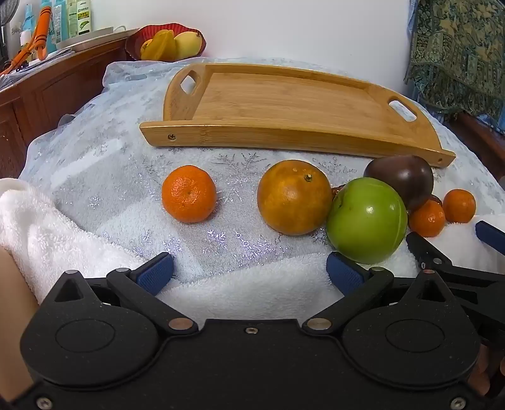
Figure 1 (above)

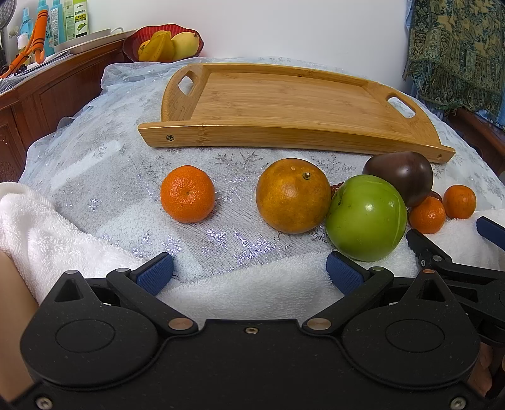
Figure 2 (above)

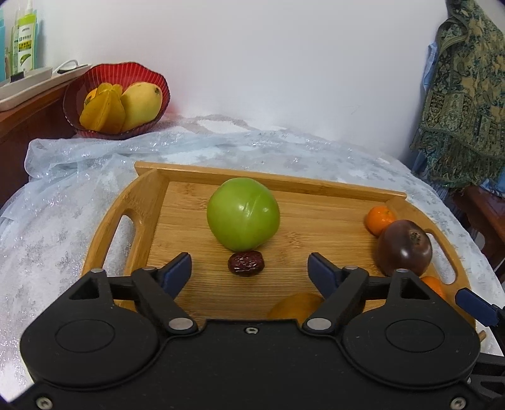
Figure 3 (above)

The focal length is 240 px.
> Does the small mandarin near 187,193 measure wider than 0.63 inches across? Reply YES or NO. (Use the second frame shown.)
YES
